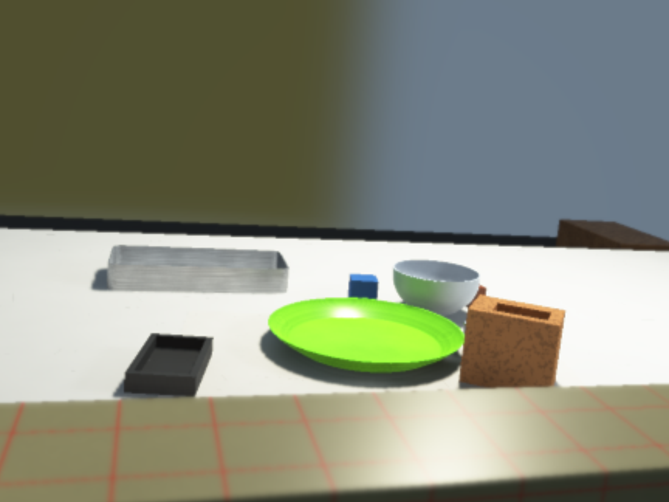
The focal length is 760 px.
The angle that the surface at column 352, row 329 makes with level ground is 0°.
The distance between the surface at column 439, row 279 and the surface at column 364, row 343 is 17.5 centimeters.
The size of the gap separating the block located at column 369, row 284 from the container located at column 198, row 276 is 6.2 centimeters.
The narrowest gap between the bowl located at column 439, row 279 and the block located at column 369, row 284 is 1.4 centimeters.
